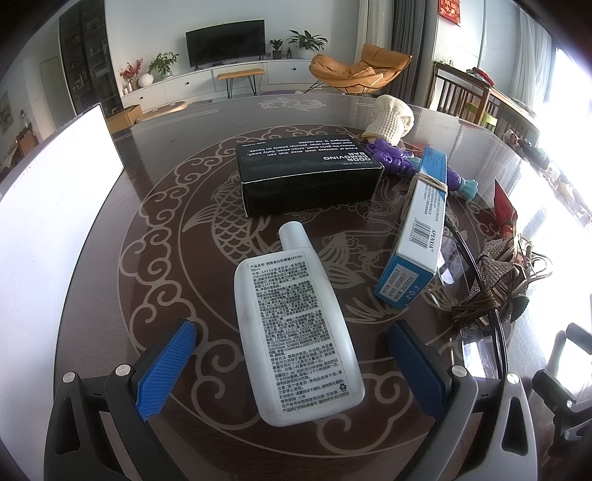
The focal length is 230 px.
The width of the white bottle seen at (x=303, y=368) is 5.0cm.
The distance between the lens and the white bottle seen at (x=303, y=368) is 9.1cm.
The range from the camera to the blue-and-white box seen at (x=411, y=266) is 9.6cm.
